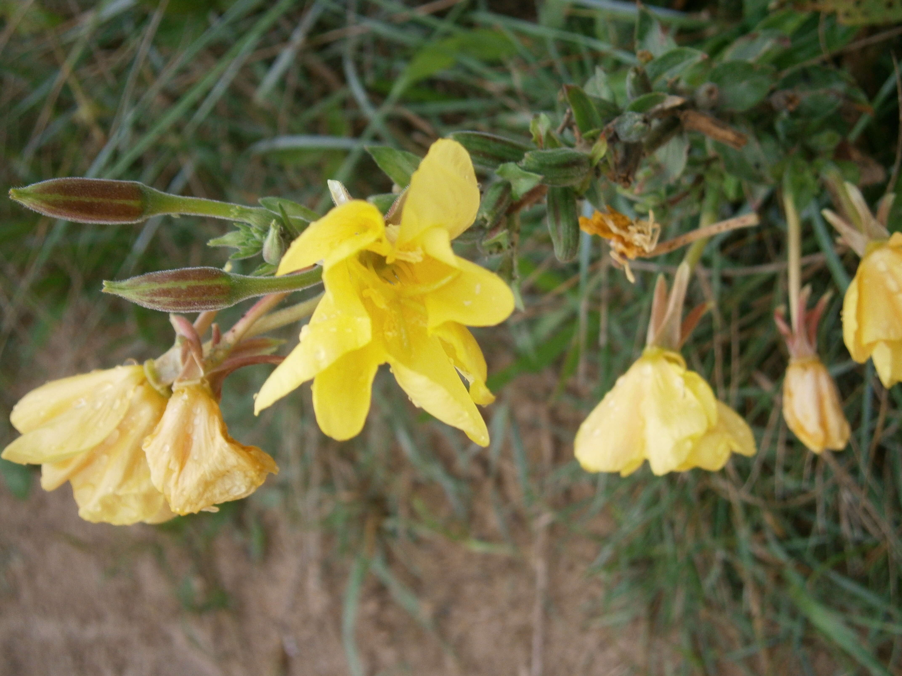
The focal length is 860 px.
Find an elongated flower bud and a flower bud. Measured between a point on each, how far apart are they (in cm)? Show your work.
Elongated flower bud: pixel (123, 202), depth ≈ 14.6 cm
Flower bud: pixel (204, 288), depth ≈ 13.7 cm
Offset in the image plane ≈ 2.2 cm
Depth offset = 14.6 − 13.7 = 0.9 cm
Total distance = √(offset in the image plane² + depth offset²) = √(2.2² + 0.9²) = 2.4 cm
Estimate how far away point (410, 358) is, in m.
0.14
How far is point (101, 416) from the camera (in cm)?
15.9
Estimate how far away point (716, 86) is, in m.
0.18
